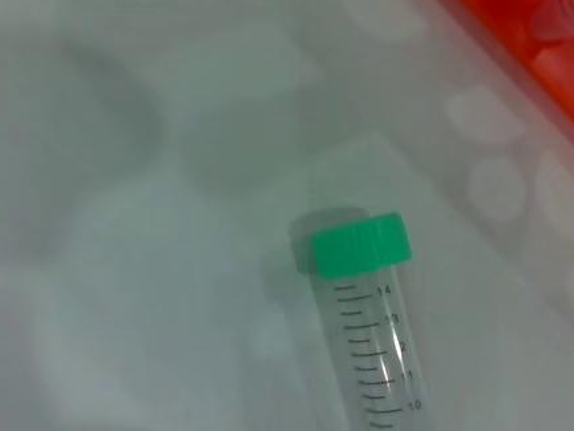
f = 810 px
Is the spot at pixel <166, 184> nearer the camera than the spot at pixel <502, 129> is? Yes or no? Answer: yes
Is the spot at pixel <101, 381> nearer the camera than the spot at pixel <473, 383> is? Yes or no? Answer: yes
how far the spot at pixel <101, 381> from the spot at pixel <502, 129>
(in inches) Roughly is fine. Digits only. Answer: 5
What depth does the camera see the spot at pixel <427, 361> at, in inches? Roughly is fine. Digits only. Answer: 8
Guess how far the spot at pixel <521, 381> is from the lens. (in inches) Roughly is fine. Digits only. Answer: 8
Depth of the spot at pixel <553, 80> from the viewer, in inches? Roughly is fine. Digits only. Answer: 8
